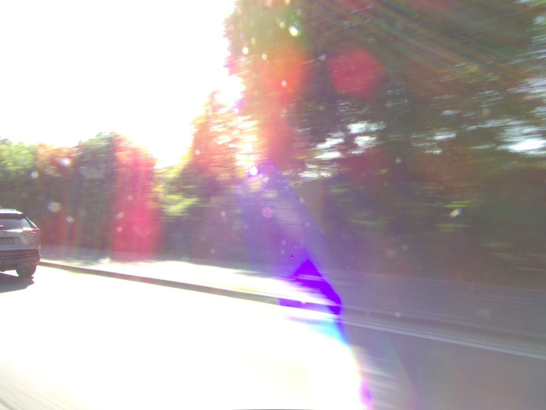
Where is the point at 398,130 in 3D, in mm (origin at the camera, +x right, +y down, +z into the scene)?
(3293, -1875, 8827)

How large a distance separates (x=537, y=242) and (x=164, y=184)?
41.0ft

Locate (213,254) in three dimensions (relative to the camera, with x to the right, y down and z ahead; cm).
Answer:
(-180, 145, 1016)

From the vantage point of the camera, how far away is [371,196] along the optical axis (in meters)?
9.29

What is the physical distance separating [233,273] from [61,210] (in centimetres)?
1107

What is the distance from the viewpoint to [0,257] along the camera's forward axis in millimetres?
5838

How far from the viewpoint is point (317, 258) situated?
29.0ft

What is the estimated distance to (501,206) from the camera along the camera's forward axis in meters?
6.77

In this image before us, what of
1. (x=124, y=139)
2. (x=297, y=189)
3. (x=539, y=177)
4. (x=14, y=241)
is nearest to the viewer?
(x=14, y=241)

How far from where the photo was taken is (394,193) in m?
10.1

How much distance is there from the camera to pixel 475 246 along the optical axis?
7457mm

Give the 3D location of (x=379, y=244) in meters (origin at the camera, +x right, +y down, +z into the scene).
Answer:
(3.00, 1.07, 9.38)

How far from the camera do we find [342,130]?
747 centimetres

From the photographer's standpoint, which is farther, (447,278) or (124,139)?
(124,139)

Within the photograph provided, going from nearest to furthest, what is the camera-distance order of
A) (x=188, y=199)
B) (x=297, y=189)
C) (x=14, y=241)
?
(x=14, y=241), (x=297, y=189), (x=188, y=199)

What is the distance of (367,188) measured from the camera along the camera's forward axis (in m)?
8.73

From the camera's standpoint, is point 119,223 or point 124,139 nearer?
point 119,223

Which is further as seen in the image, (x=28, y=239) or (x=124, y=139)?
(x=124, y=139)

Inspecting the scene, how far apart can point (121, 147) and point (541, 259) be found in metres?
14.9

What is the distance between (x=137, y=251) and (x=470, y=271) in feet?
33.8

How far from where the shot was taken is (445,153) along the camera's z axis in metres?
7.63

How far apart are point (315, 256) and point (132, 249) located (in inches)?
279

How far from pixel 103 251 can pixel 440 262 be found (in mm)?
11333
